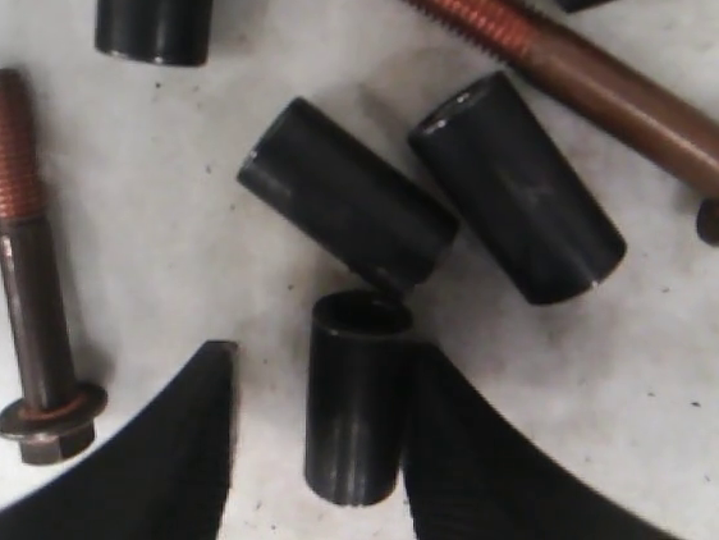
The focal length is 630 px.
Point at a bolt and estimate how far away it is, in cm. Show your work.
Location: (30, 273)
Edges: (26, 85), (55, 463)
Apparent span = √((55 - 26)² + (463 - 85)²) = 379 px
True span ≈ 7.2 cm
Distance from the camera = focal length × true span / apparent span = 630 × 7.2 / 379 = 12.0 cm
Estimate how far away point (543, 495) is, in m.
0.07
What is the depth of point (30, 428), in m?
0.12
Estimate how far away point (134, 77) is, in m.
0.11
